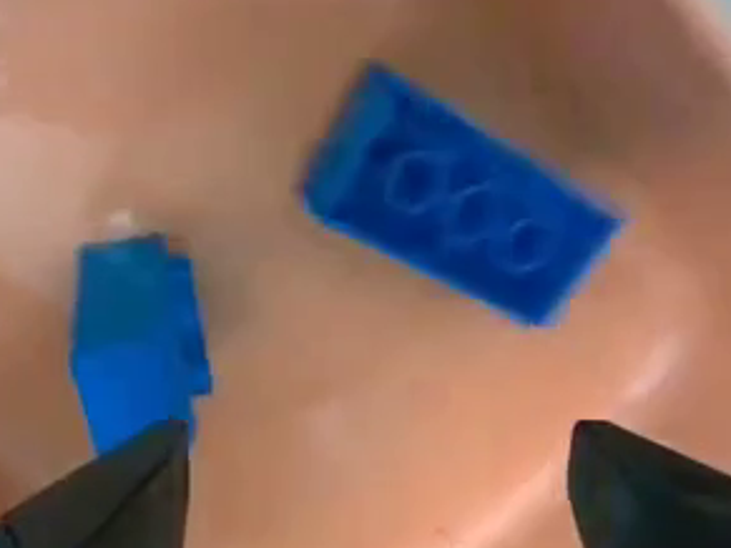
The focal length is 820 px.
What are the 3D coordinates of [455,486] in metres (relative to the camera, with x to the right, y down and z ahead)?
(0.026, 0.063, 0.240)

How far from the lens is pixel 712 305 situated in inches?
8.63

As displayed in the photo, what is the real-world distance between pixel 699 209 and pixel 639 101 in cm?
3.9

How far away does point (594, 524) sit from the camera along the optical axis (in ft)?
0.310

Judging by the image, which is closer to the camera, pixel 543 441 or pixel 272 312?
pixel 272 312

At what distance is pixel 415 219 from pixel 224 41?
0.177 ft

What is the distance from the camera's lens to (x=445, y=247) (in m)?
0.177

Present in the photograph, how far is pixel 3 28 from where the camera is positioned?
15.6cm

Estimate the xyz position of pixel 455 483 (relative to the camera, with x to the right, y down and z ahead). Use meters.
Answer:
(0.026, 0.062, 0.239)

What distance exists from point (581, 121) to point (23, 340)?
135 millimetres

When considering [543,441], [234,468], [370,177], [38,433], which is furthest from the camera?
[543,441]

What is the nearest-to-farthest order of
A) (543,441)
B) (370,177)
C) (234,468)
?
(370,177)
(234,468)
(543,441)

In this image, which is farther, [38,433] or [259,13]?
[38,433]

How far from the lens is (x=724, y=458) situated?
0.214 m

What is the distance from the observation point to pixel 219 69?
171 millimetres

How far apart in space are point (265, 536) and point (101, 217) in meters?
0.104

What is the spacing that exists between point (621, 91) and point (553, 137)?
3.9 cm

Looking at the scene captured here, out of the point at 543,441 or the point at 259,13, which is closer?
the point at 259,13

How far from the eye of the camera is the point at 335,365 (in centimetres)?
20.8

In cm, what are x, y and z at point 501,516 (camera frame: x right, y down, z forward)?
(4.0, 7.3, 24.4)

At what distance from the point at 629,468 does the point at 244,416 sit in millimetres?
131

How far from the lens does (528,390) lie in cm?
23.0

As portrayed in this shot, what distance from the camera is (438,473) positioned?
23.5cm
